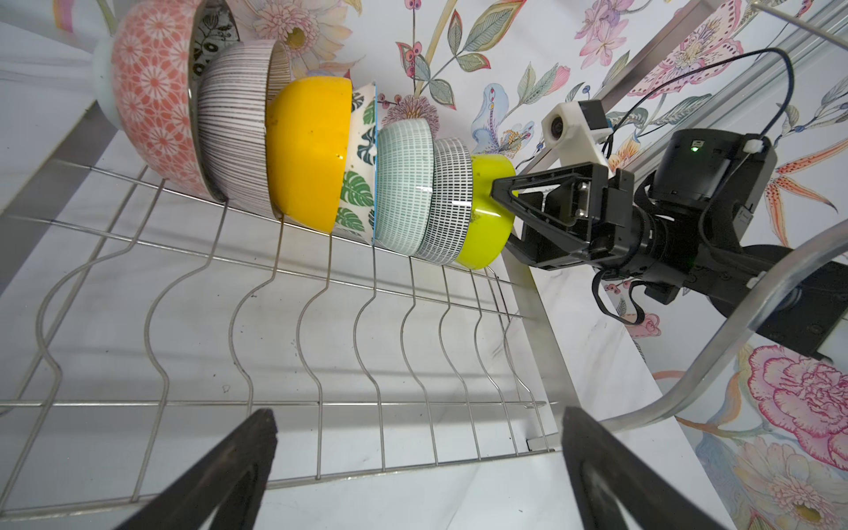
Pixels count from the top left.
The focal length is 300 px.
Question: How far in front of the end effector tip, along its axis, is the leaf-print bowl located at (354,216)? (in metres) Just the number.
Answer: 0.143

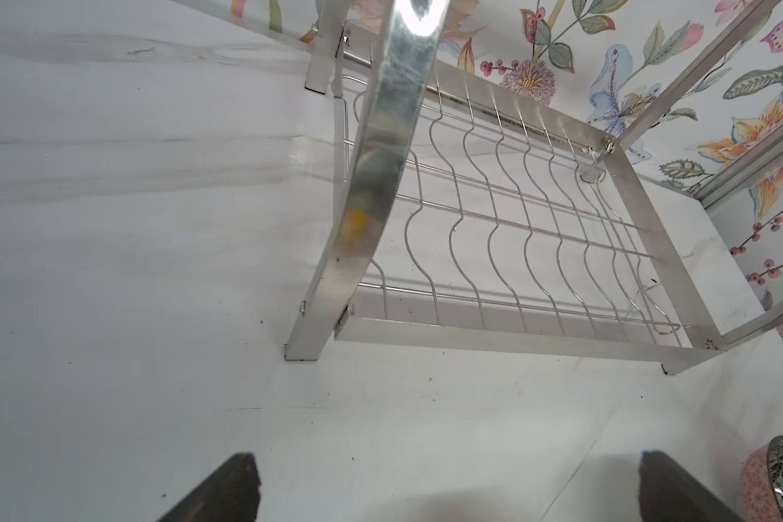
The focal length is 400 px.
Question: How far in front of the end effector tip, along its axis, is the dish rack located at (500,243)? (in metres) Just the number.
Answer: 0.295

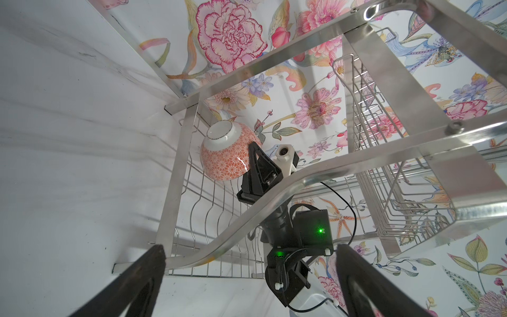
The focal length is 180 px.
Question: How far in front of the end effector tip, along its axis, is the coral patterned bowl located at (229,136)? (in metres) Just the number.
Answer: 0.206

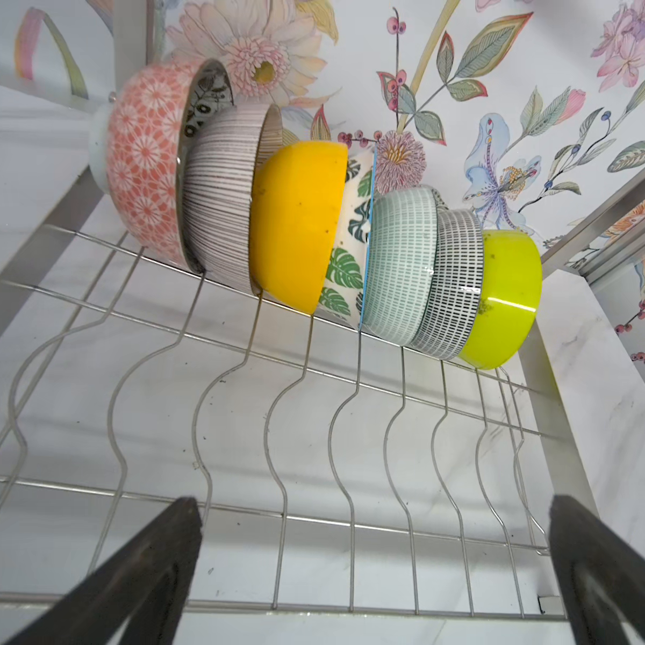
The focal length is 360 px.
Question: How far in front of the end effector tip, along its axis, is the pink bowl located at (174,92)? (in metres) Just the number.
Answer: 0.139

